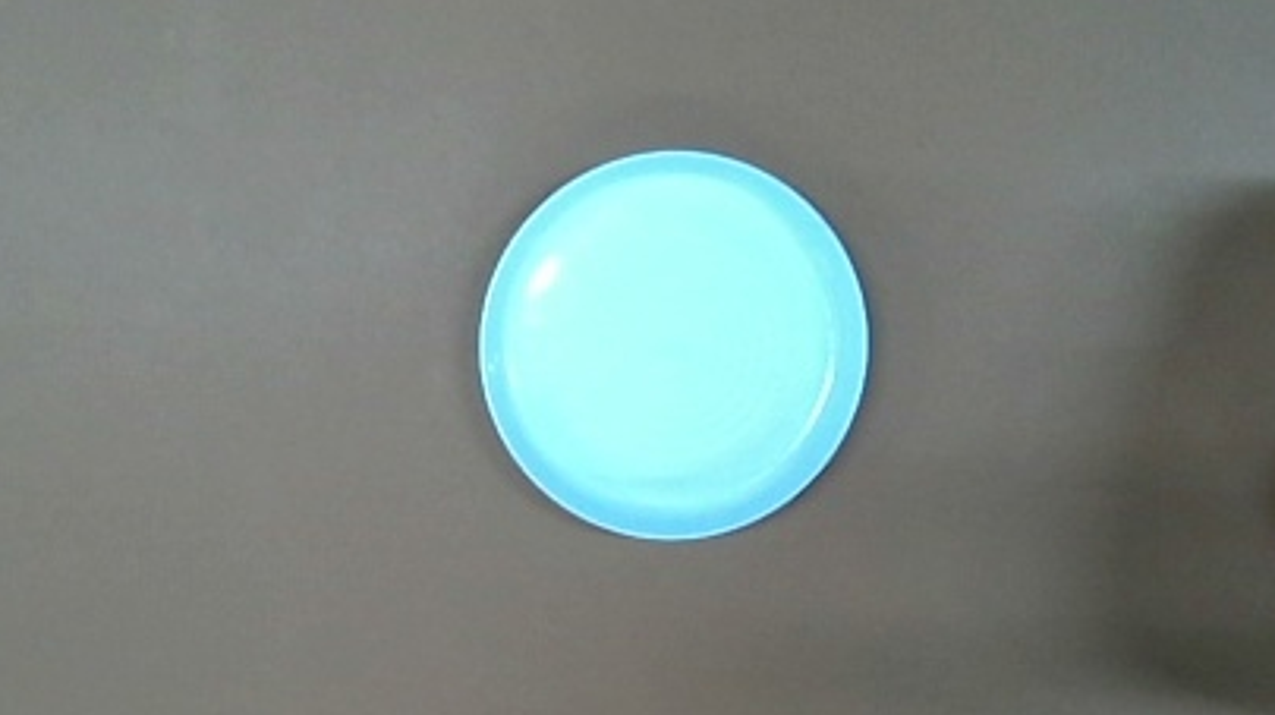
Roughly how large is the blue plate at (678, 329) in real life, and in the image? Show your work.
Actual span ≈ 18.6 cm
Edges: (480, 344), (867, 344)
Span in the image = 867 - 480 = 387 px
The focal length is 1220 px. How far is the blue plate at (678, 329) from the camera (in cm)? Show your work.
Distance from the camera = focal length * actual span / span in the image = 1220 * 18.6 / 387 = 58.6 cm
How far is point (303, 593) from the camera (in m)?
0.634
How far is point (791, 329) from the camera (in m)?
0.593
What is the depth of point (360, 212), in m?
0.606
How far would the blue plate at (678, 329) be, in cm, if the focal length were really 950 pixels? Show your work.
Distance from the camera = focal length * actual span / span in the image = 950 * 18.6 / 387 = 45.7 cm
